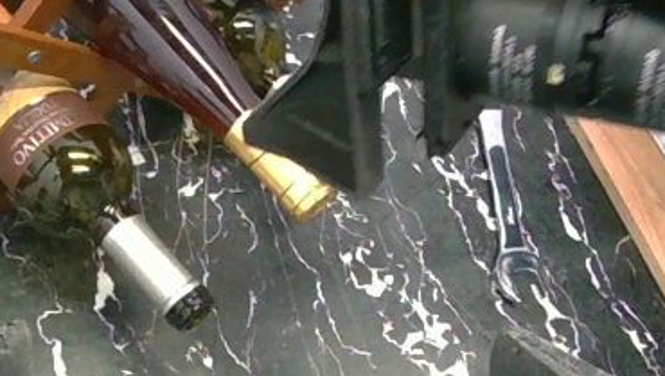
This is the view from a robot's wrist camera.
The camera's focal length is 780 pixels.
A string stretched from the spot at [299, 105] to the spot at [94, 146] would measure 15.7 cm.
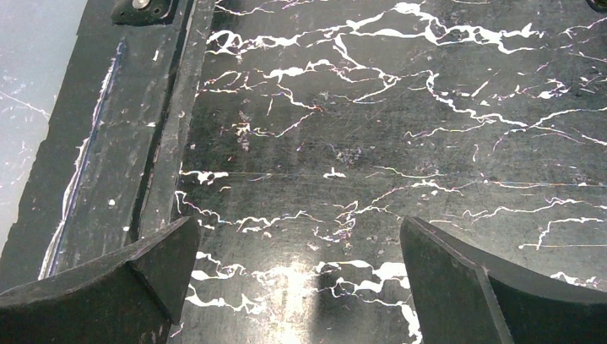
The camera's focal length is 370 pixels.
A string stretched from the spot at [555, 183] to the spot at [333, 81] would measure 17.8 cm.
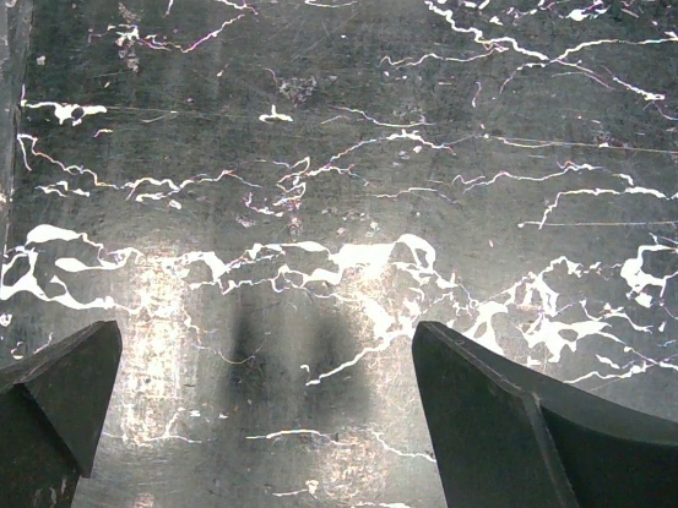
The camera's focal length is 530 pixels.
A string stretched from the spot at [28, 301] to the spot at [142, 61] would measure 13.5 cm.
